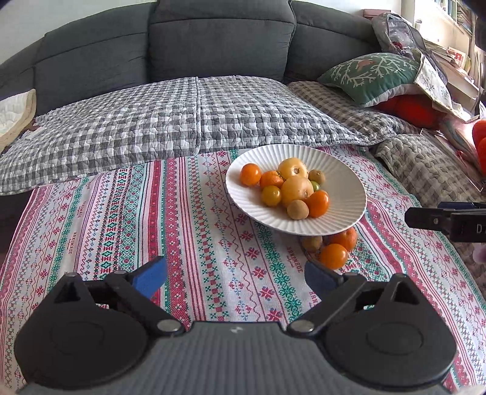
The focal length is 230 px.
ok so the kiwi at column 297, row 210 and the white ribbed plate at column 343, row 185, which one is further away from the camera in this shot
Options: the white ribbed plate | the kiwi

the white ribbed plate

Give your best guess for how wide the orange tomato at column 250, row 174 is.
Options: 6 centimeters | 3 centimeters

3 centimeters

the kiwi at column 297, row 210 how wide

3 centimeters

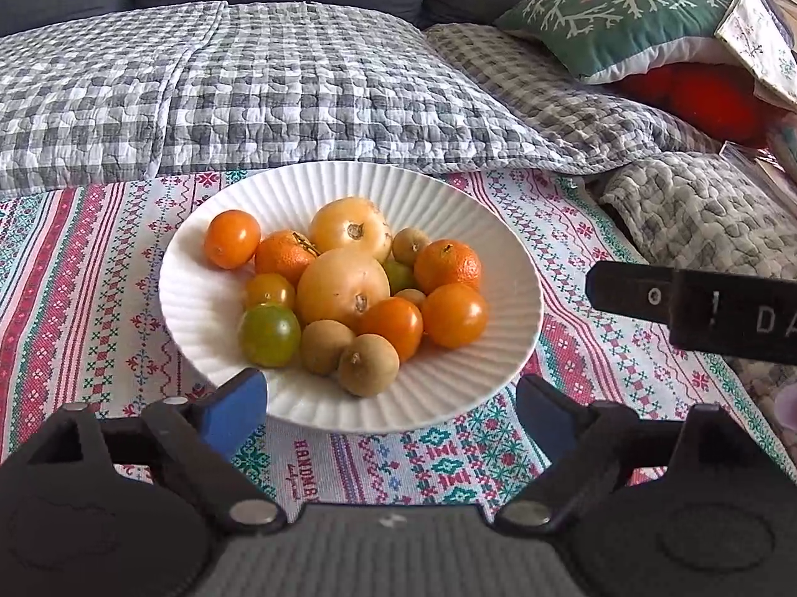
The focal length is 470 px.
ok so the white ribbed plate at column 438, row 385 and the orange tomato at column 230, row 240, which one is further away from the camera in this shot
Options: the white ribbed plate | the orange tomato

the orange tomato

the green tomato at column 268, row 333 how wide

3 centimeters

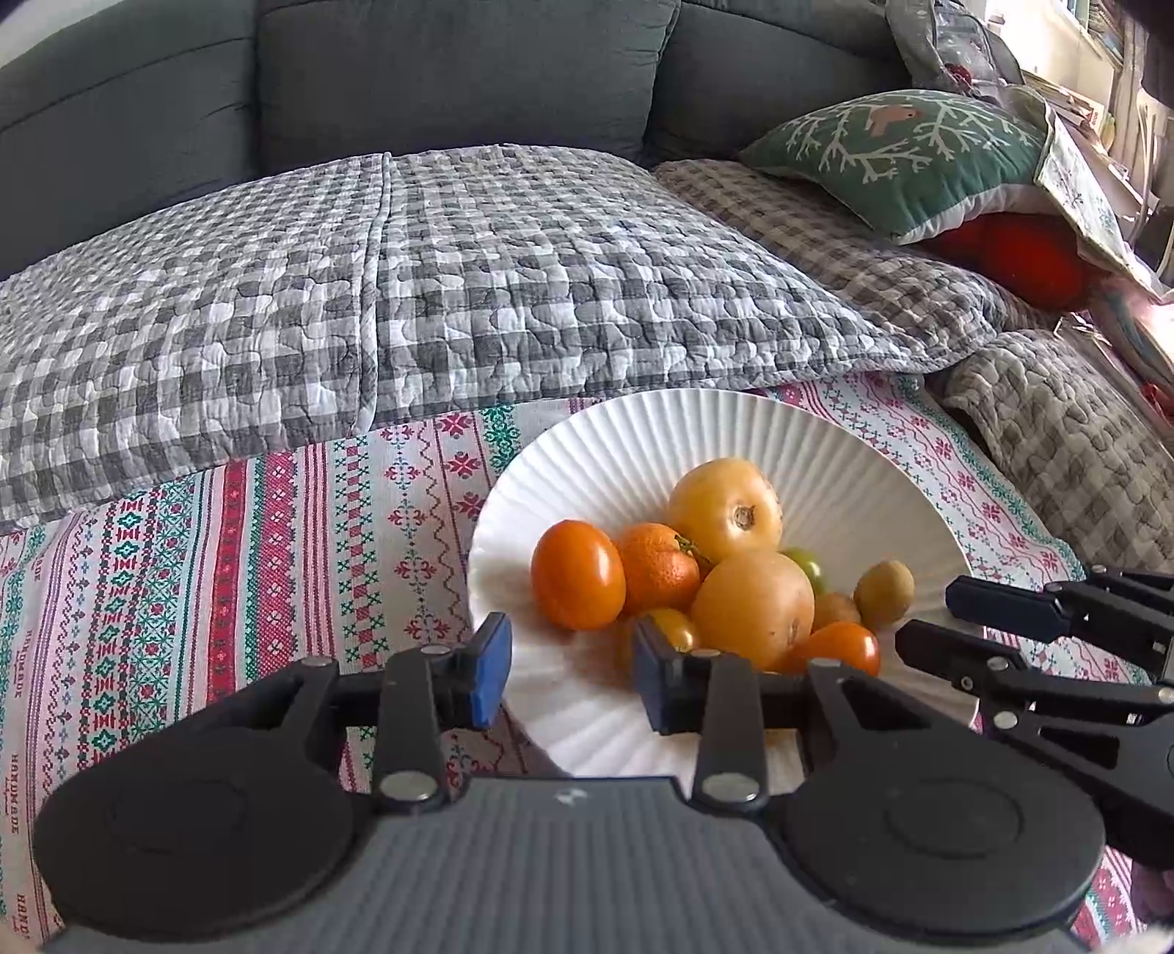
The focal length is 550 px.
ok so the orange tomato at column 577, row 571 and the white ribbed plate at column 609, row 465, which one is further away from the camera in this shot
Options: the white ribbed plate | the orange tomato

the white ribbed plate

